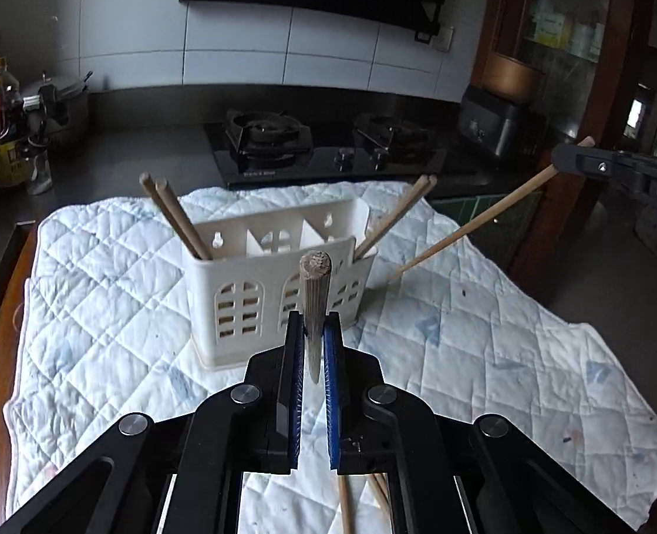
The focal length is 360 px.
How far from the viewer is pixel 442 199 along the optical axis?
916 mm

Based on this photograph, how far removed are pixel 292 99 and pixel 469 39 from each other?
2.712 ft

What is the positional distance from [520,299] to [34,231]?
80.1cm

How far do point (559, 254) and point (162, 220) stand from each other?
4.508 feet

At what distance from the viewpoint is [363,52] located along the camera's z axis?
109.1 centimetres

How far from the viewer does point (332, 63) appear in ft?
3.529

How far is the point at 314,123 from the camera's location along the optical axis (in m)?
1.127

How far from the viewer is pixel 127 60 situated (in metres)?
0.798

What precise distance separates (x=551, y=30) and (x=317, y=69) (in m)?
0.947

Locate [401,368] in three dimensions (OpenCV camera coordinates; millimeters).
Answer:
(81, 114, 390)

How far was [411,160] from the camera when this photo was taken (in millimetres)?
992

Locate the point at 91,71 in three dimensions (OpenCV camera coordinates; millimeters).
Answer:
(-652, -520, 731)

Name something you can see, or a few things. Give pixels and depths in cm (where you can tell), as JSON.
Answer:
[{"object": "quilted cloth", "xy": [106, 298], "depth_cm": 38.3}, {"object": "wooden chopstick", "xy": [314, 298]}, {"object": "white plastic utensil holder", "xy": [273, 286], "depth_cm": 31.0}]

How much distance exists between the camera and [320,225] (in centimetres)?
38.0

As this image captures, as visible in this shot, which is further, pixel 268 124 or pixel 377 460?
pixel 268 124

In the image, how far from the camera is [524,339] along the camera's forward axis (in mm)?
448

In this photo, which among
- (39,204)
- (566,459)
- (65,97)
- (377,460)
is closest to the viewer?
(377,460)

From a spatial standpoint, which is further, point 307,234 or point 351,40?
point 351,40
